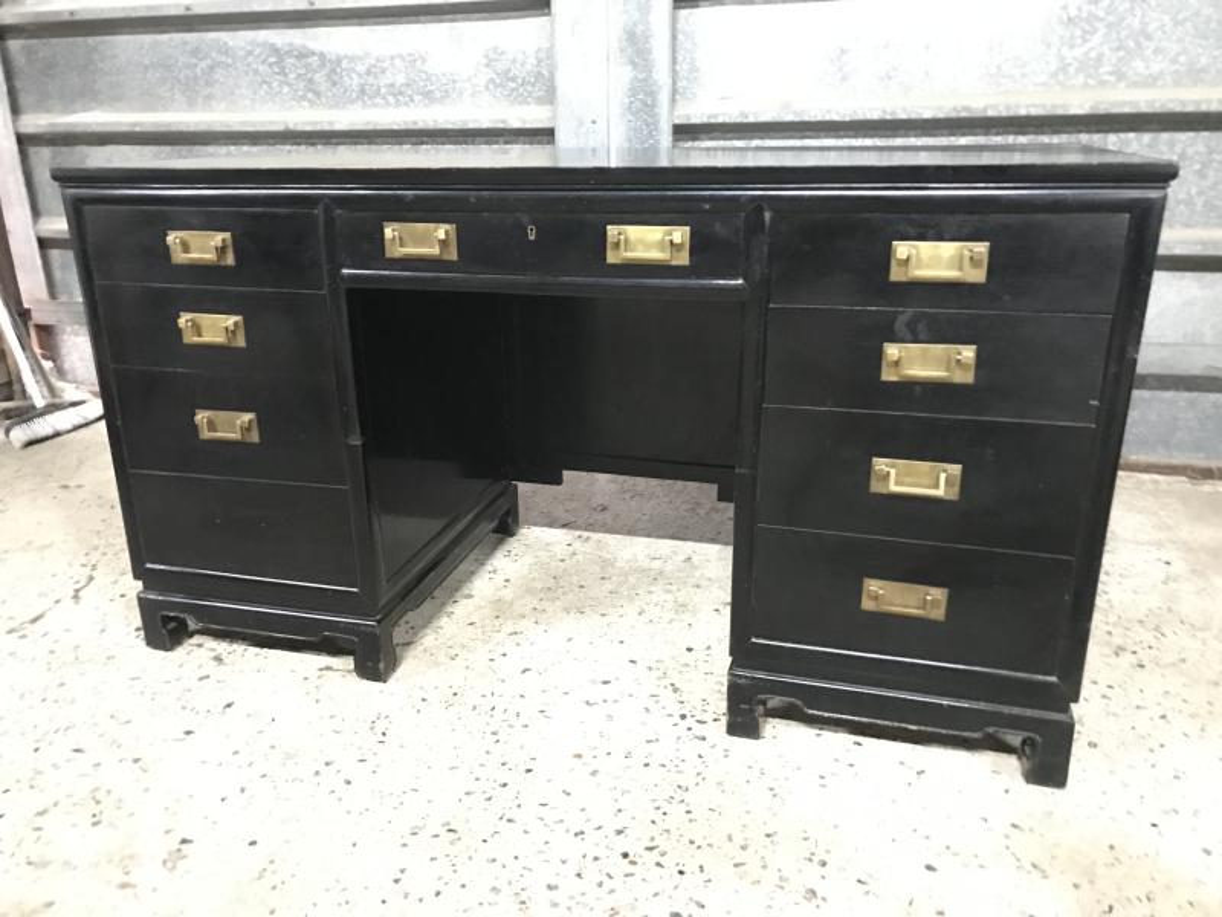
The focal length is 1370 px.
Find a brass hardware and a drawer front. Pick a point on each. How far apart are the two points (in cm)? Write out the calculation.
Brass hardware: at (938, 262), depth: about 170.6 cm
Drawer front: at (547, 243), depth: about 183.4 cm
Gap in the image plane: about 49.5 cm
Depth gap = 183.4 - 170.6 = 12.8 cm
Straight-line distance = sqrt(gap in the image plane^2 + depth gap^2) = sqrt(49.5^2 + 12.8^2) = 51.1 cm
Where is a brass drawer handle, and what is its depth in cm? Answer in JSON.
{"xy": [915, 479], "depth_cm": 180.4}
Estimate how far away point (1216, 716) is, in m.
1.998
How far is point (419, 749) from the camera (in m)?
1.937
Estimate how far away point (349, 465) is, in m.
2.040
